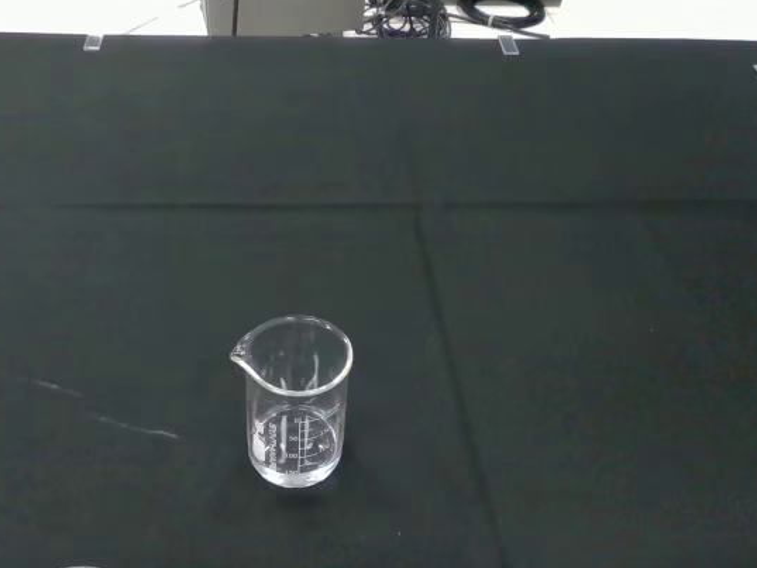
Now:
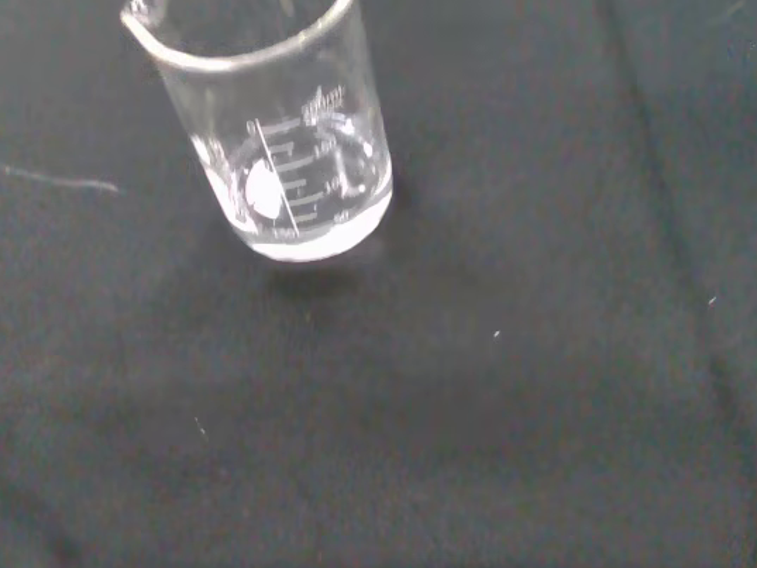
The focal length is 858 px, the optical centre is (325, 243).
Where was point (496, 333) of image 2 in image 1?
[399, 533]
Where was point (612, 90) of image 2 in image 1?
[451, 403]
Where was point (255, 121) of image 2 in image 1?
[293, 417]
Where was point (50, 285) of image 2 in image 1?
[143, 494]
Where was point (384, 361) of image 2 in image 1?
[342, 546]
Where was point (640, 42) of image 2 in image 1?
[464, 377]
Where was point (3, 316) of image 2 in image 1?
[116, 512]
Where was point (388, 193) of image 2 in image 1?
[340, 454]
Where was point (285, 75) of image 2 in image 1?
[315, 398]
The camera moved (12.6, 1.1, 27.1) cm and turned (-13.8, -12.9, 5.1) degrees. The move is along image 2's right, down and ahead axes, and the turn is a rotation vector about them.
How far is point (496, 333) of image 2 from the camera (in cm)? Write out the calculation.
In image 1: (399, 533)
Lens distortion: small
Corrected for the turn = (399, 533) rotated by (13.8, 12.9, -5.1) degrees = (610, 308)
Parallax in x = 610 − 496 = 114 px
Pixels from centre = 610 − 325 = 285 px
Depth = (focal length × move right − pixels from centre × move ahead) / parallax = (858 × 12.6 − 285 × 27.1) / 114 = (10810.8 − 7723.5) / 114 = 3087.3 / 114 = 27.1 cm
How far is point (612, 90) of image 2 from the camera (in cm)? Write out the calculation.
In image 1: (451, 403)
Lens distortion: small
Corrected for the turn = (451, 403) rotated by (13.8, 12.9, -5.1) degrees = (661, 176)
Parallax in y = 176 − 90 = 86 px
Pixels from centre = 176 − 243 = -67 px
Depth = (focal length × move down − pixels from centre × move ahead) / parallax = (858 × 1.1 − (-67) × 27.1) / 86 = (943.8 − (-1815.7)) / 86 = 2759.5 / 86 = 32.1 cm
